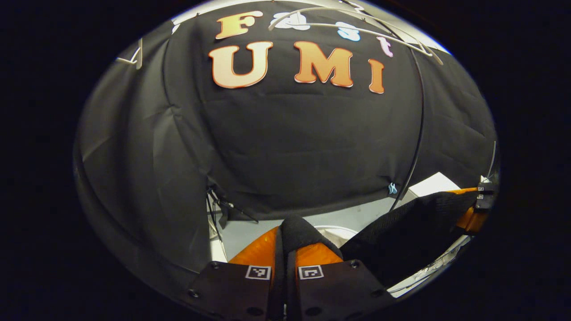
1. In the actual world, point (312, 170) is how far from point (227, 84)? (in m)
roughly 0.788 meters
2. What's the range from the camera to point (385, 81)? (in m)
roughly 0.600 meters
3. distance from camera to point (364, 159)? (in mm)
roughly 917 millimeters
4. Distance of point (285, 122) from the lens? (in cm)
roughly 73.8 centimeters
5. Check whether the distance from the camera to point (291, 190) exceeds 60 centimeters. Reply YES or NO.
YES
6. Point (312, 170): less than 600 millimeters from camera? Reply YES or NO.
NO
